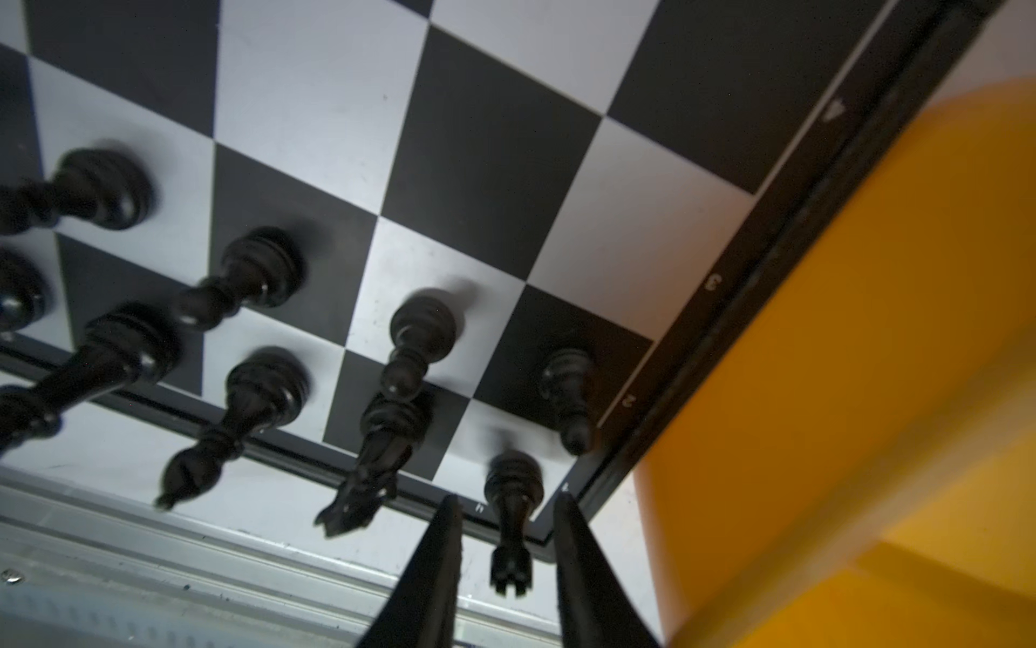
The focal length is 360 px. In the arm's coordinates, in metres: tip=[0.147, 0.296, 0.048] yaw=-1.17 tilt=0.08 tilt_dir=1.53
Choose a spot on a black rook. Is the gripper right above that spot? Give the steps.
Black rook: at (511, 560)
Spot straight below the gripper: (504, 479)
Gap right in the image ≈ 0.003 m
Gap up in the image ≈ -0.004 m
Image right, in the arm's axes = (cos(yaw), sin(yaw)) = (cos(-1.17), sin(-1.17)) = (0.390, -0.921)
Image up, in the arm's axes = (-sin(yaw), cos(yaw)) = (0.921, 0.390)
Move = gap right × image right + gap up × image up = 0.003 × (0.390, -0.921) + (-0.004) × (0.921, 0.390) = (-0.003, -0.004) m
Target = tip + move = (0.147, 0.296) + (-0.003, -0.004) = (0.144, 0.292) m
Length of the move = √((-0.003)² + (-0.004)²) = 0.005 m
Lined up (within 0.02 m)? 0.005 < 0.02, so yes
